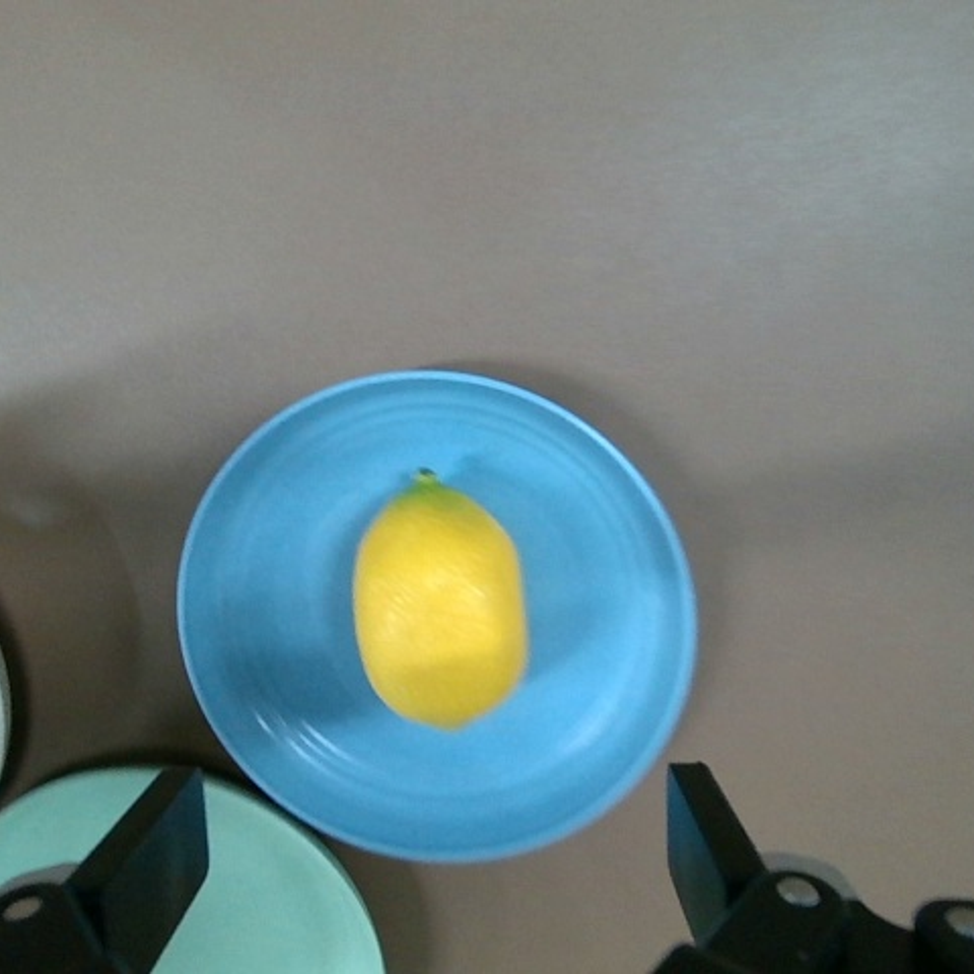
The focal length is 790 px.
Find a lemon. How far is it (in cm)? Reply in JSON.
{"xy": [437, 567], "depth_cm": 25.6}
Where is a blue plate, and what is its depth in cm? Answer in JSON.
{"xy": [506, 786], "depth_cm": 32.5}
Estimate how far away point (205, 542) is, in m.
0.300
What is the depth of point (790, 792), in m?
0.327
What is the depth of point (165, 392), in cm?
31.4
